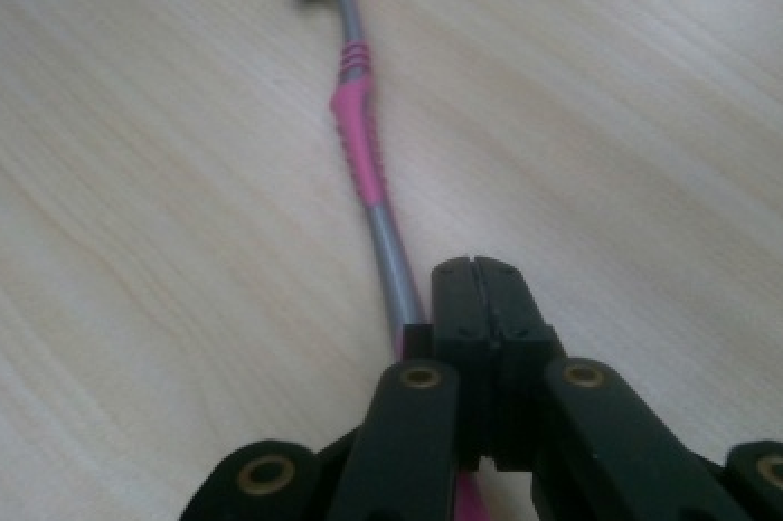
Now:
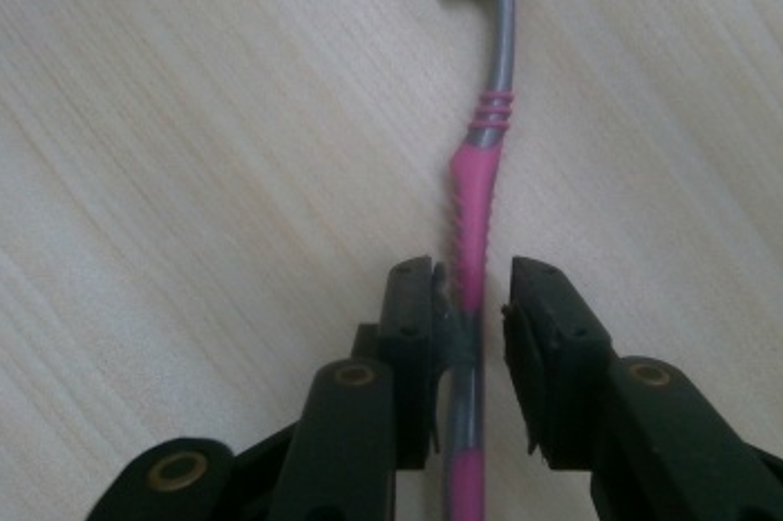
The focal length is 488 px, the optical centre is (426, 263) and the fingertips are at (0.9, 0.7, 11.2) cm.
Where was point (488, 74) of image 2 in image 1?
[345, 36]
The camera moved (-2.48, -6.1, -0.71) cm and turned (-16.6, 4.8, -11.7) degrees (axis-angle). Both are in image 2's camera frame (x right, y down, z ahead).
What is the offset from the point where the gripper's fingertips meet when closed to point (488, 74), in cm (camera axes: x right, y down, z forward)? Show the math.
Match in image 1: (345, 36)
Lens distortion: small
Corrected for the turn = (345, 36) rotated by (16.6, -4.8, 11.7) degrees = (356, -195)
Disparity in y = -195 - 74 = -269 px
Pixels from centre = -195 - 263 = -458 px
Depth = (focal length · move down - pixels from centre · move ahead) / disparity = (488 · (-6.1) - (-458) · (-0.71)) / (-269) = (-2976.8 - 325.18) / (-269) = -3301.98 / (-269) = 12.3 cm
Right of the camera = (x - centre x) · depth / focal length = (488 - 426) · 12.3 / 488 = 1.6 cm
Down from the camera = (y - centre y) · depth / focal length = (74 - 263) · 12.3 / 488 = -4.8 cm
From the fingertips = (right, down, depth) - fingertips = (1.6, -4.8, 12.3) - (0.9, 0.7, 11.2) = (0.7, -5.5, 1.1) cm
Between the fingers? no
